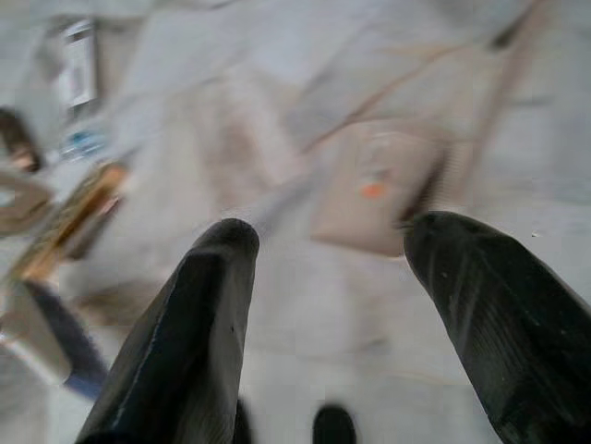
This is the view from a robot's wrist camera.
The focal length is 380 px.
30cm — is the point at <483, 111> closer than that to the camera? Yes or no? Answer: No.
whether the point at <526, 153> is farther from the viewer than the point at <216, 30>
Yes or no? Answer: No.
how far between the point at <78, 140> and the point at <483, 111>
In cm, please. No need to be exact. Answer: They're about 91cm apart.
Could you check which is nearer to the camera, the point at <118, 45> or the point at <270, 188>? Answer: the point at <270, 188>
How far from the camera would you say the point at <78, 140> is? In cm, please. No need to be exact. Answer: The camera is 87cm from the point at <78, 140>.
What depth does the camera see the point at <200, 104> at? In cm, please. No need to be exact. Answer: Roughly 87cm.
